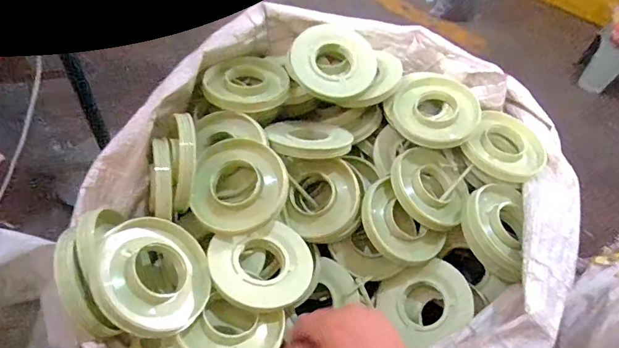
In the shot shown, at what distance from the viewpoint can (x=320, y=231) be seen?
1.910ft

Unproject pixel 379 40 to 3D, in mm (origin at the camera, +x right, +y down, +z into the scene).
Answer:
(125, -239, 728)

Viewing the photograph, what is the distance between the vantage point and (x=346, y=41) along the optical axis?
24.86 inches

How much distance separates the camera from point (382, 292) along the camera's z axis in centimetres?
59.7

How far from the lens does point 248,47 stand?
65.3 cm

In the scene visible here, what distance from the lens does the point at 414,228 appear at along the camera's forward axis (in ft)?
1.968

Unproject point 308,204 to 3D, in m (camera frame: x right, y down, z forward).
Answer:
(-0.001, 0.046, 0.608)

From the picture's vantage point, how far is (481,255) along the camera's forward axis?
21.74 inches

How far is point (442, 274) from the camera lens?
22.56 inches

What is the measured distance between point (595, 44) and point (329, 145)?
6.681 feet

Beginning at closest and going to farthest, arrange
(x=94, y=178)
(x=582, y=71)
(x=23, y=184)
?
(x=94, y=178)
(x=23, y=184)
(x=582, y=71)

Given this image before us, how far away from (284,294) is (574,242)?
395 millimetres

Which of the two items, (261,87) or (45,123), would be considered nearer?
(261,87)

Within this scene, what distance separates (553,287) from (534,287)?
38 mm

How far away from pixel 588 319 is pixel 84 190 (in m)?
0.846

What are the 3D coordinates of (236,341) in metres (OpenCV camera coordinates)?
(-0.082, 0.190, 0.462)

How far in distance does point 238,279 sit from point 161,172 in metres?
0.162

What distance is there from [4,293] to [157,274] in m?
0.666

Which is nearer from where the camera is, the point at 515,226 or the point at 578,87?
the point at 515,226

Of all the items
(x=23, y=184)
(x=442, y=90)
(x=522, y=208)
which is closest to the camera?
(x=522, y=208)

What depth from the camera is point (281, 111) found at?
71.4cm

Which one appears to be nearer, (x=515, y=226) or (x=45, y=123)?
(x=515, y=226)

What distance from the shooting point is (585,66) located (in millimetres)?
2034
